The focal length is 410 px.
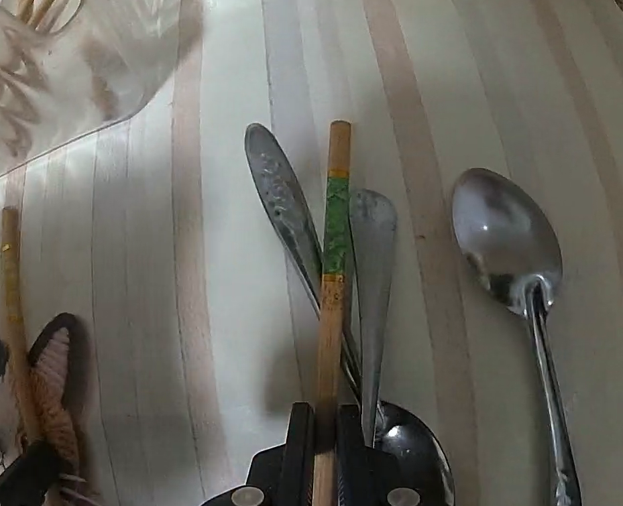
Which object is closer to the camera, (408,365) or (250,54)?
(408,365)

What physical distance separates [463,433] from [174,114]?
0.542 feet

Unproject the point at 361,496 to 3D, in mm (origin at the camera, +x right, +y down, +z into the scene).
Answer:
(10, 48, 71)

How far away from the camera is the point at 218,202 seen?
0.492ft

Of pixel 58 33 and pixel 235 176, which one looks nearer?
pixel 58 33

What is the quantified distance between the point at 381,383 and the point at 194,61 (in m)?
0.15

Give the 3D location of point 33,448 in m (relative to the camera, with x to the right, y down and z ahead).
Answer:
(-0.115, 0.074, 0.127)

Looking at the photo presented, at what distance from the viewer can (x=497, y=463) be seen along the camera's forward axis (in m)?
0.12

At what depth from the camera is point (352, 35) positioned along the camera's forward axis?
0.527ft

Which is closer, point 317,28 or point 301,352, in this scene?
point 301,352

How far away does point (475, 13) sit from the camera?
15.9 centimetres

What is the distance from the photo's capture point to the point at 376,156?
5.81 inches

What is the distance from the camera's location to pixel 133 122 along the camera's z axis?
0.533 feet

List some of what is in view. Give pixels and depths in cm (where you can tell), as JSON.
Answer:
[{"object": "green band", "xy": [336, 205]}, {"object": "large spoon", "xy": [508, 244], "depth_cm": 12.9}]

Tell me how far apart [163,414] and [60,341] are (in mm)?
56

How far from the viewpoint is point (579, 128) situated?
14.3cm

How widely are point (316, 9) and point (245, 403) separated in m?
0.17

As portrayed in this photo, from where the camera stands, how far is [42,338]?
0.483 feet
